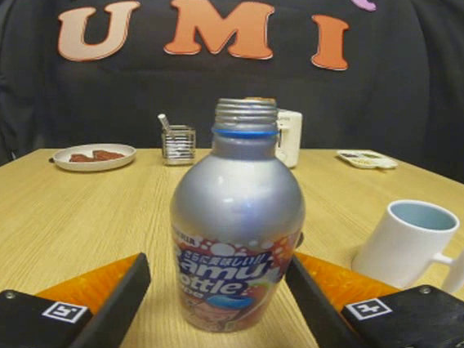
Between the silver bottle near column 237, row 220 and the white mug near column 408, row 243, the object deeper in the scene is the white mug.
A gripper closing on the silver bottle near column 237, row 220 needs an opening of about 6 cm.
